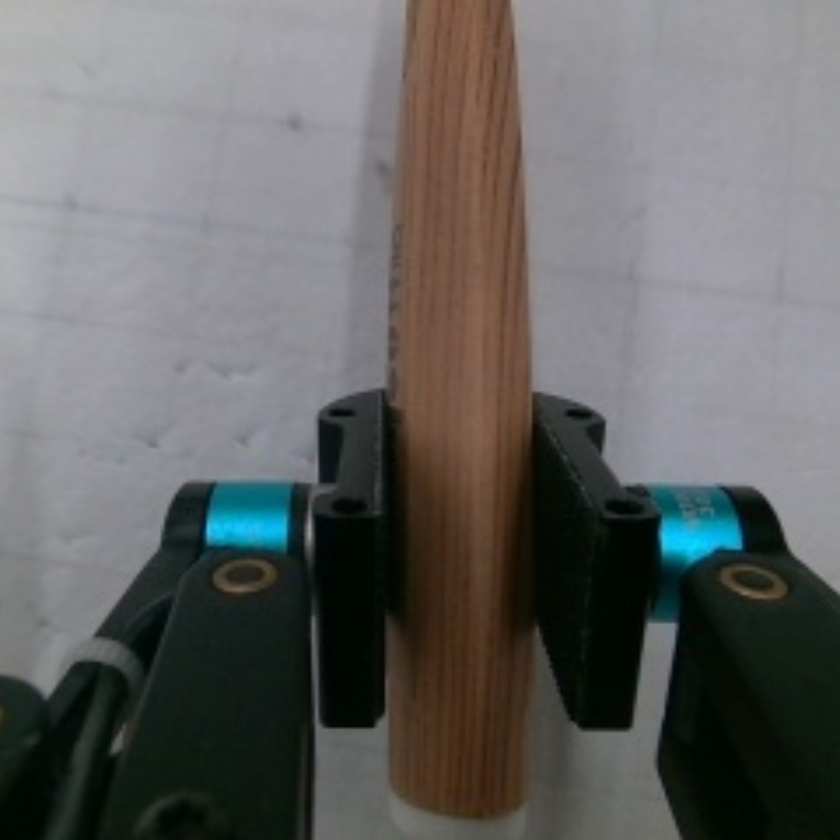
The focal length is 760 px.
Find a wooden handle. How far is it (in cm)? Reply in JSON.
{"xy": [460, 323], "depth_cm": 8.3}
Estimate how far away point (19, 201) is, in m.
0.13
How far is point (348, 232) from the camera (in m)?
0.13
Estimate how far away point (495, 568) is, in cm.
7.9
